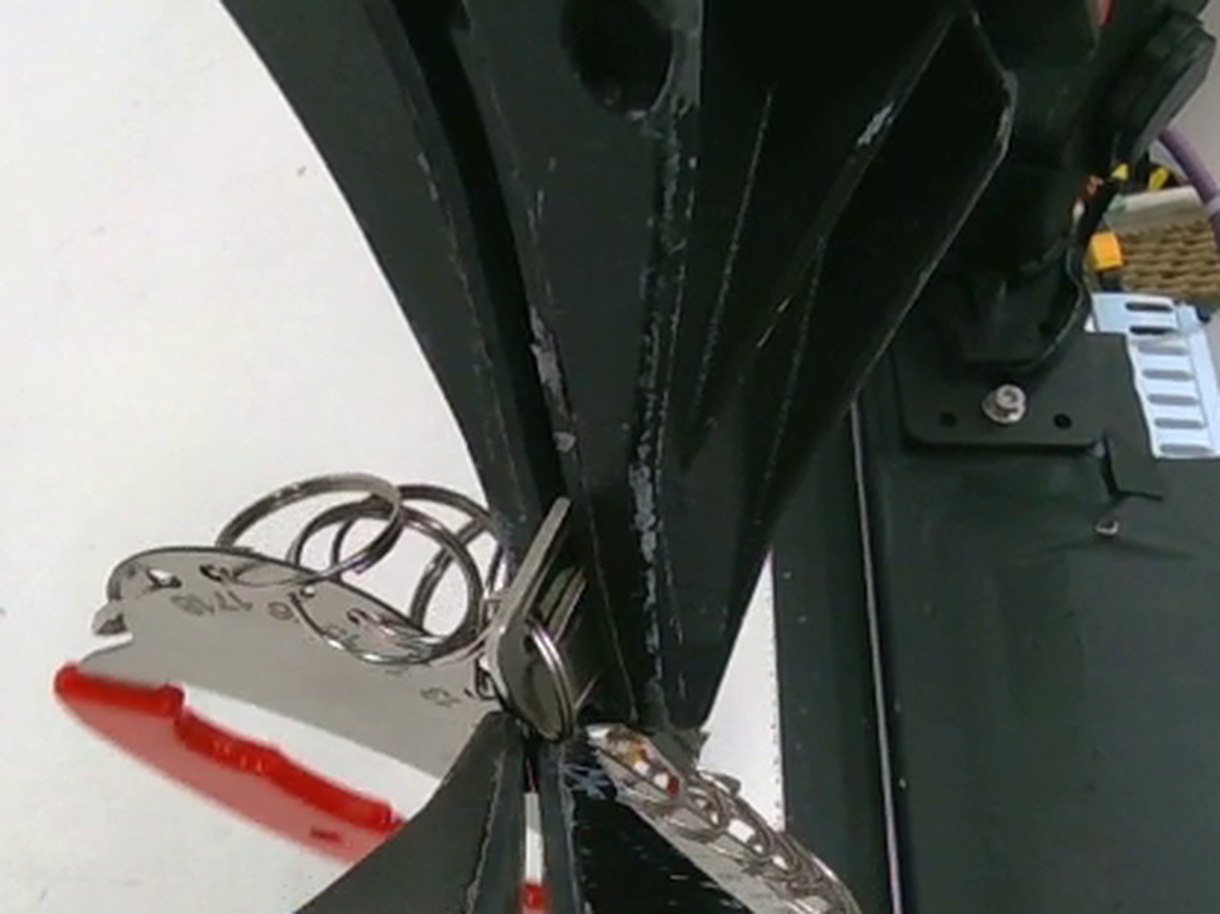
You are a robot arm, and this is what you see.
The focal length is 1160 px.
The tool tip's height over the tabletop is 204 millimeters.
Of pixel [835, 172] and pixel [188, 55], pixel [188, 55] is lower.
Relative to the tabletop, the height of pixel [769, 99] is 267 millimeters.
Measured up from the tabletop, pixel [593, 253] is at 272 millimeters.
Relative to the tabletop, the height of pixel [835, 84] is 268 millimeters.
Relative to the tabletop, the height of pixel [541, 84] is 284 millimeters.
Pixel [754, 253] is 258 millimeters above the tabletop.
